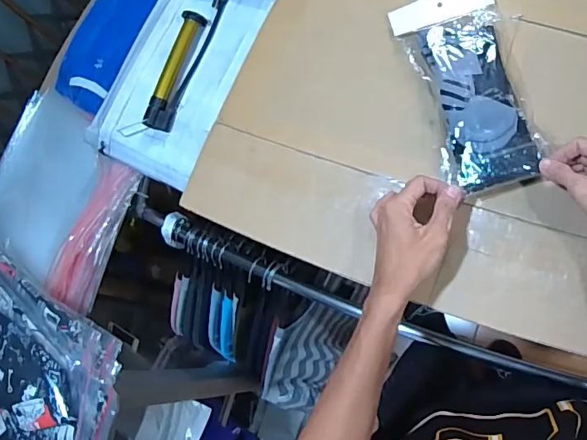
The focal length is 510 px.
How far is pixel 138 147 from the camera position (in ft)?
2.475

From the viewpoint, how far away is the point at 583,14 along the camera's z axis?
1.734 ft

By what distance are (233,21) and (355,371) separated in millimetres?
543

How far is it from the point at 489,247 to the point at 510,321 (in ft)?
0.289

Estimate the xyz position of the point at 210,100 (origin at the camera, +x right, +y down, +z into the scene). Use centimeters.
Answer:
(-12.6, -16.8, 73.1)

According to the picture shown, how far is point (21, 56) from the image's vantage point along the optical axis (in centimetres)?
162.8

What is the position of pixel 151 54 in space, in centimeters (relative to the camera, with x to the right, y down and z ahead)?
(-24.2, -25.4, 77.8)

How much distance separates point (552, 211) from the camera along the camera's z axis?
517mm

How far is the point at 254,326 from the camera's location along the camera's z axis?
3.013ft

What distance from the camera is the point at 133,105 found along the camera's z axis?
0.766 meters

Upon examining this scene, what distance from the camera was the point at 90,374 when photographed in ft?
1.908

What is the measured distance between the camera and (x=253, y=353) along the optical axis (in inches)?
36.73

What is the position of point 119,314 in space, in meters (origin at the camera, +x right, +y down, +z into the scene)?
(-0.438, 0.239, 1.200)

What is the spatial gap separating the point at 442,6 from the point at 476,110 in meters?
0.170

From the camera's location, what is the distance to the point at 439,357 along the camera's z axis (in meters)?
0.740

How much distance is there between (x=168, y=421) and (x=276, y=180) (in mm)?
468
